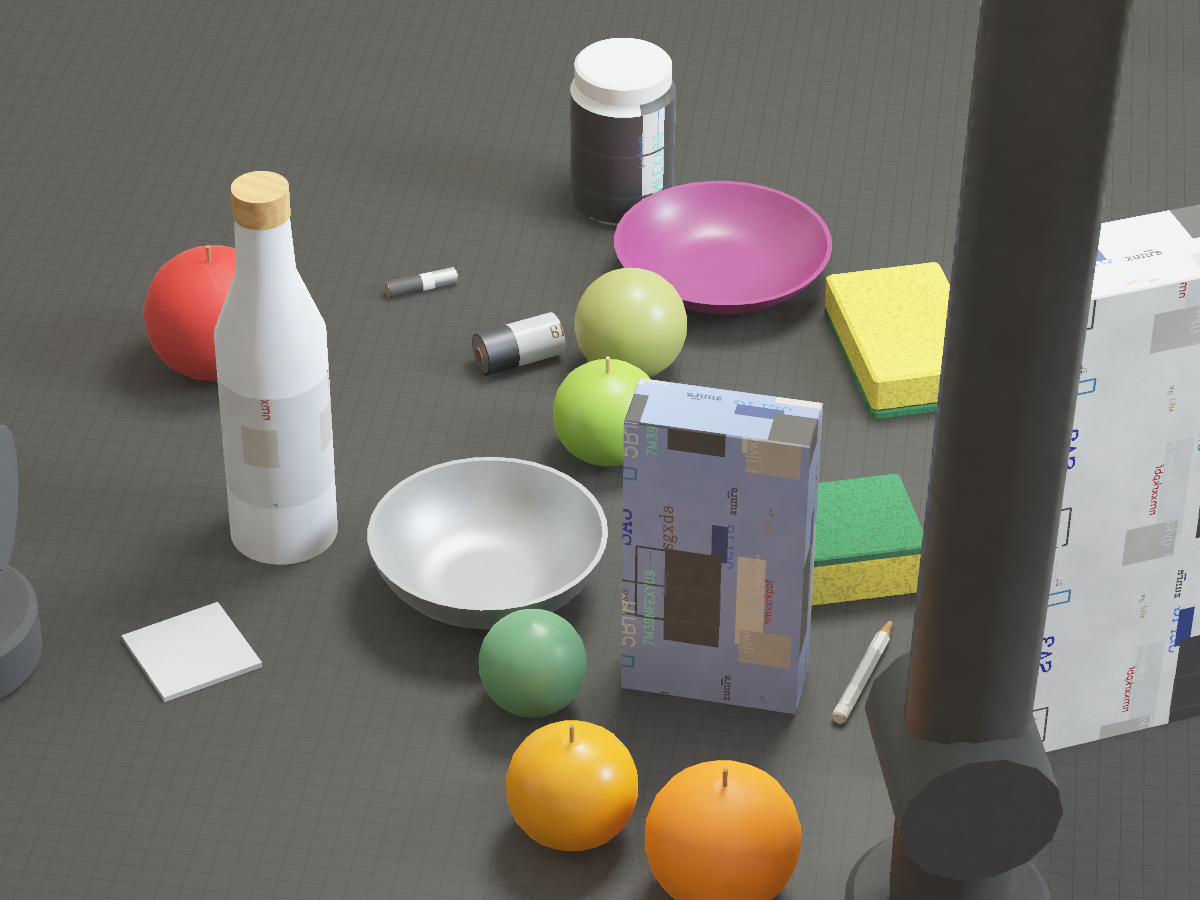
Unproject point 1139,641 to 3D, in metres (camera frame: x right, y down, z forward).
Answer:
(0.276, 0.098, 1.709)

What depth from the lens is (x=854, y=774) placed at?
5.657 ft

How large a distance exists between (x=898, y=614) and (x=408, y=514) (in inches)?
10.86

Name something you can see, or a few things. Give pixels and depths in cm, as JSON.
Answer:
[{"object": "box", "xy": [718, 544], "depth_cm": 169.9}, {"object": "jar", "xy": [620, 127], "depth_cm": 206.4}]

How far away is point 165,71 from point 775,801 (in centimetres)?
85.9

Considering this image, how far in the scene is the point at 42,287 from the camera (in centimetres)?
206.2

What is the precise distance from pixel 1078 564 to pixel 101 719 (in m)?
0.515

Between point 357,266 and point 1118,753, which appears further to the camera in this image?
point 357,266

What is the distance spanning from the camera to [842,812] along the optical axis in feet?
5.585

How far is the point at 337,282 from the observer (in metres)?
2.067

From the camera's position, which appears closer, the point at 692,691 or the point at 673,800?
the point at 673,800

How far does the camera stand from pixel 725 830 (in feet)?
5.252

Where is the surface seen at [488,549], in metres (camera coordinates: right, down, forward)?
(-0.062, 0.055, 1.859)

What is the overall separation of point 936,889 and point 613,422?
0.416m

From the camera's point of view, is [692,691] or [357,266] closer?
[692,691]

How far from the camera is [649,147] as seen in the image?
2.078 m

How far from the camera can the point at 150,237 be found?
6.905 ft

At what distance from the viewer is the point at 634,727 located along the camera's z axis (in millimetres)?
1751
